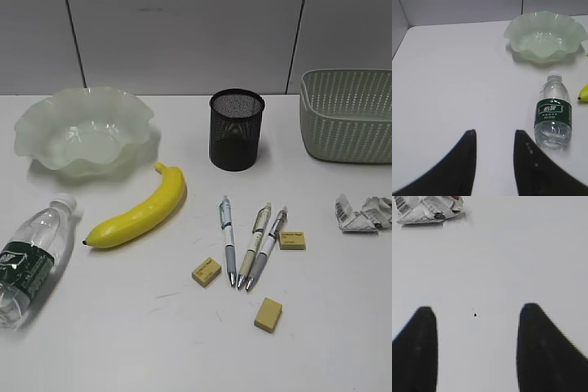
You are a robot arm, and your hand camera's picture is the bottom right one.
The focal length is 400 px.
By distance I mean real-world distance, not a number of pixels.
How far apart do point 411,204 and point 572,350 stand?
388 mm

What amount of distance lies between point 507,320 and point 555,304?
0.048m

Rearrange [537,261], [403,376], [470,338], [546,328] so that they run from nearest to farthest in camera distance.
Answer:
[403,376] → [546,328] → [470,338] → [537,261]

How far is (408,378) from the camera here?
8.2 cm

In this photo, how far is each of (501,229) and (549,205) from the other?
0.064 m

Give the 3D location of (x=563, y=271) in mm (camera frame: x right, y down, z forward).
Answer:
(72, -22, 393)

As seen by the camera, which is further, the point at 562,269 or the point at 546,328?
the point at 562,269

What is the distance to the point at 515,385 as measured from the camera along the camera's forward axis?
33.8 centimetres

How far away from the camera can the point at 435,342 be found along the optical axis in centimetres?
11.5

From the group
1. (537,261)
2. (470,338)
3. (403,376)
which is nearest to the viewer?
(403,376)

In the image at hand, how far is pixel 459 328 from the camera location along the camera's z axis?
36.6 cm

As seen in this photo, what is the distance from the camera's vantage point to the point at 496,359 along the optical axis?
350 mm

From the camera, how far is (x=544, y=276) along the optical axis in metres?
0.391

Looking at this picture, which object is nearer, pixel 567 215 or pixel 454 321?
pixel 454 321

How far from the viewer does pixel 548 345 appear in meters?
0.095

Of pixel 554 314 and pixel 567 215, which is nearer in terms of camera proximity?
pixel 554 314

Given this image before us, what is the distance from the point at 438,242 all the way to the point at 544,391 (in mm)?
345

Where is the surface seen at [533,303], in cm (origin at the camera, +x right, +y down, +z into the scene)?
(4.1, 0.9, 37.4)

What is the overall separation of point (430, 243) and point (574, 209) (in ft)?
0.533

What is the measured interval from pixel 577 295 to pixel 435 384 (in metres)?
0.278

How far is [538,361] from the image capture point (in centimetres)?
9.4

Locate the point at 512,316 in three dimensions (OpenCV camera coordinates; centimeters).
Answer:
(2.1, 2.0, 37.1)

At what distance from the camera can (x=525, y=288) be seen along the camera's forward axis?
38.6 cm
